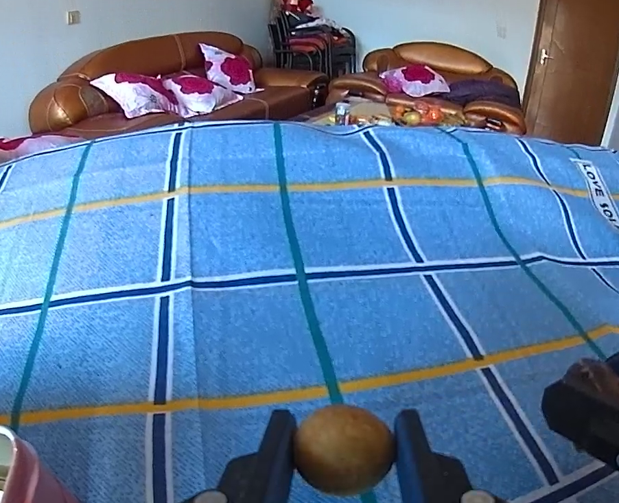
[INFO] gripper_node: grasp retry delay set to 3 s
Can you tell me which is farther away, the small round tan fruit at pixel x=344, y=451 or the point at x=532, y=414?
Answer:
The point at x=532, y=414.
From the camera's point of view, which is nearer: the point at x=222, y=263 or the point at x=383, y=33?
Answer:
The point at x=222, y=263.
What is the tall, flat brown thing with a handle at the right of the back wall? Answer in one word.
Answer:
Door
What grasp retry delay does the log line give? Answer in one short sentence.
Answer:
The grasp retry delay is set to 3 s.
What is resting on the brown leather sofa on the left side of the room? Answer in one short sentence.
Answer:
White pillows with a dark pink flower pattern are on the sofa.
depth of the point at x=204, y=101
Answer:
Approximately 2258 mm.
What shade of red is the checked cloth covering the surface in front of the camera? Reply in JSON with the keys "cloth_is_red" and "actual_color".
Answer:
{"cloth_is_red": false, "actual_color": "blue"}
